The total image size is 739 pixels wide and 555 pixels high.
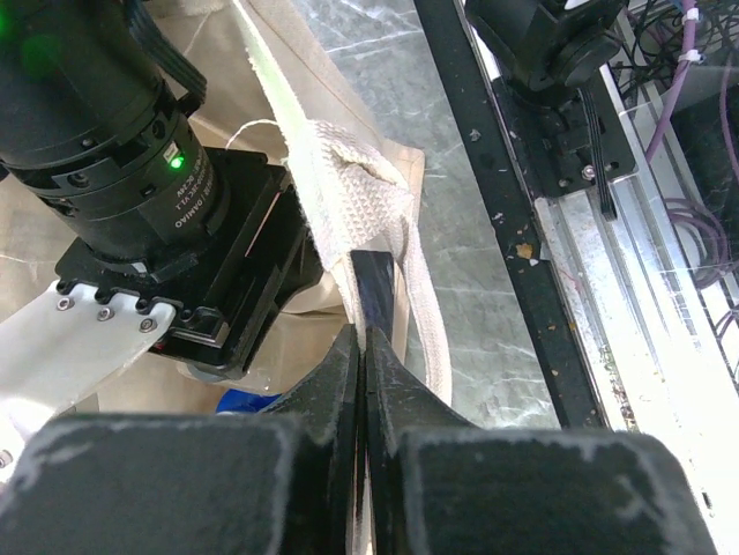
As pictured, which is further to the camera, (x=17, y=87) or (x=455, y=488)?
(x=17, y=87)

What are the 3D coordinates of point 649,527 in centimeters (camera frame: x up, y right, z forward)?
(-1.6, 1.9, 3.0)

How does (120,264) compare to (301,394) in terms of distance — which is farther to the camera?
(120,264)

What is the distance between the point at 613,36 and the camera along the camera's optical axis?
10.25 inches

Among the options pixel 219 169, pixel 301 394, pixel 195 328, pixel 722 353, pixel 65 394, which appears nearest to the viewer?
pixel 301 394

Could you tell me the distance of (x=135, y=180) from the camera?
14.5cm

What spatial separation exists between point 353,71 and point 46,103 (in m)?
0.362

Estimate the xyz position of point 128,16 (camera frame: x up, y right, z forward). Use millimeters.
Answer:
(74, -67, 126)

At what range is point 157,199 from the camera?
154 mm

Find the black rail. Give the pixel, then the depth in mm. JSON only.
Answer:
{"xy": [508, 220], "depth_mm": 394}

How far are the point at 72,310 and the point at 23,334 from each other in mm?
18

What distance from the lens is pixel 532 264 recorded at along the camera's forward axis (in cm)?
38.7

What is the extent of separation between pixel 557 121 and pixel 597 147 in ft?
0.129

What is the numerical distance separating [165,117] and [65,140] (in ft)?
0.103

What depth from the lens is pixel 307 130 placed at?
0.438ft

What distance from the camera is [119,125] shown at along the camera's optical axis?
132mm

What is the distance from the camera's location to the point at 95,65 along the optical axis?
120 millimetres

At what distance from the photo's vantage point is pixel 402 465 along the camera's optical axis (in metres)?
0.033
